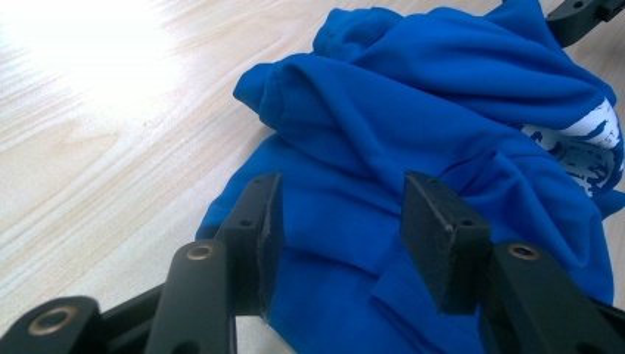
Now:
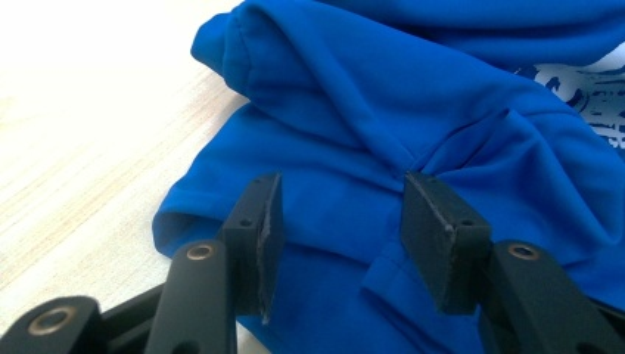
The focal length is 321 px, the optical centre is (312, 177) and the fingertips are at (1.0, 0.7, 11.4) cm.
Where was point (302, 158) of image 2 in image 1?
[322, 183]
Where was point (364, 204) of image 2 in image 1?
[375, 224]
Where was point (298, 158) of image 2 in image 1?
[319, 183]
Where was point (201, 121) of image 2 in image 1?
[233, 147]
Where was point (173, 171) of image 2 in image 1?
[210, 191]
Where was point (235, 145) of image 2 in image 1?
[262, 169]
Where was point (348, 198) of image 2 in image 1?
[358, 219]
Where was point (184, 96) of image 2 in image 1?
[219, 125]
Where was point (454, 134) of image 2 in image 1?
[450, 169]
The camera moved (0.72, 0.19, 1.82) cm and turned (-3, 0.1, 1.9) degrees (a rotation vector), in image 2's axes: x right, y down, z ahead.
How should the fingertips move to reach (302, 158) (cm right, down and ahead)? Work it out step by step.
Same point in image 1: (322, 183)
Lens distortion: small
Without the rotation = (322, 183) rotated by (3, -0.1, -1.9) degrees = (321, 166)
Disparity in x = 321 - 302 = 19 px
Pixels from centre = 321 - 312 = 9 px
Depth = (focal length * move right - pixels from centre * move ahead) / disparity = (321 * 0.72 - 9 * 1.82) / 19 = (231.12 - 16.38) / 19 = 214.74 / 19 = 11.3 cm
Right of the camera = (x - centre x) * depth / focal length = (302 - 312) * 11.3 / 321 = -0.4 cm
Down from the camera = (y - centre y) * depth / focal length = (158 - 177) * 11.3 / 321 = -0.7 cm
From the fingertips = (right, down, depth) - fingertips = (-0.4, -0.7, 11.3) - (1.0, 0.7, 11.4) = (-1.4, -1.4, -0.1) cm
Between the fingers? maybe
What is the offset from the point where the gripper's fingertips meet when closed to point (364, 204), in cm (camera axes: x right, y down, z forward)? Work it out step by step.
Same point in image 1: (375, 224)
Lens distortion: small
Without the rotation = (375, 224) rotated by (3, -0.1, -1.9) degrees = (375, 205)
Disparity in x = 375 - 364 = 11 px
Pixels from centre = 375 - 312 = 63 px
Depth = (focal length * move right - pixels from centre * move ahead) / disparity = (321 * 0.72 - 63 * 1.82) / 11 = (231.12 - 114.66) / 11 = 116.46 / 11 = 10.6 cm
Right of the camera = (x - centre x) * depth / focal length = (364 - 312) * 10.6 / 321 = 1.7 cm
Down from the camera = (y - centre y) * depth / focal length = (204 - 177) * 10.6 / 321 = 0.9 cm
From the fingertips = (right, down, depth) - fingertips = (1.7, 0.9, 10.6) - (1.0, 0.7, 11.4) = (0.7, 0.2, -0.8) cm
Between the fingers? yes
